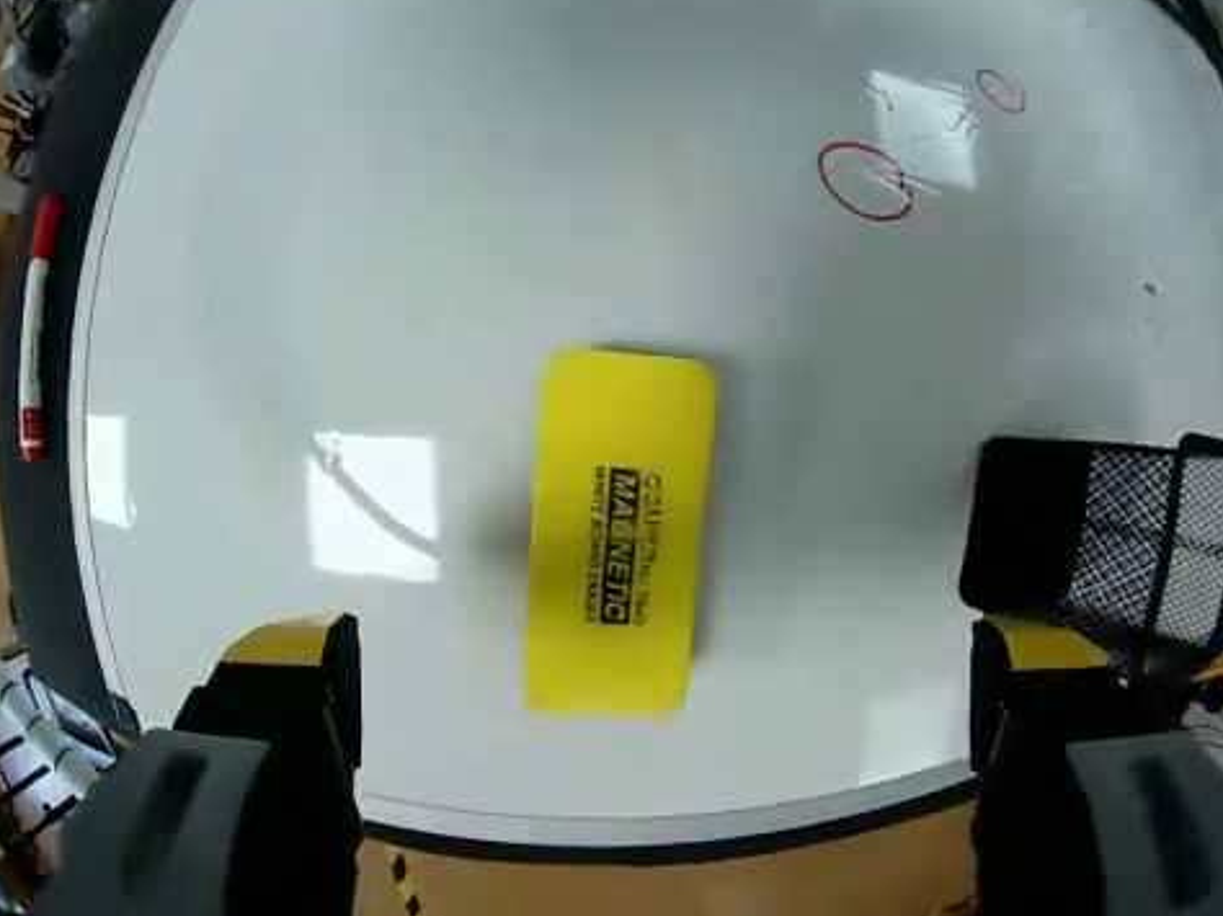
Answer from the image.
- gripper opening for the yellow eraser near (628, 419): 4.7 cm
